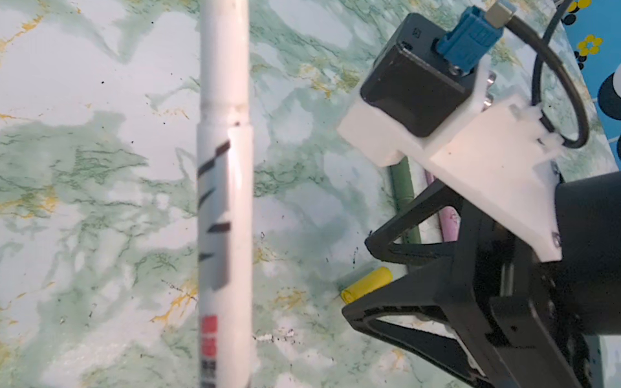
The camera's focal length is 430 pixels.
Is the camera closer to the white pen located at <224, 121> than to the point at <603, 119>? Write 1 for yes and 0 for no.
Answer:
1
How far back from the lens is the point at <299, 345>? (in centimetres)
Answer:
25.3 centimeters.
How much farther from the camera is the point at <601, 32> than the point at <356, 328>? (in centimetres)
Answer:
53.7 centimeters.
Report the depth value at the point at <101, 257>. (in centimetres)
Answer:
18.9 centimeters.
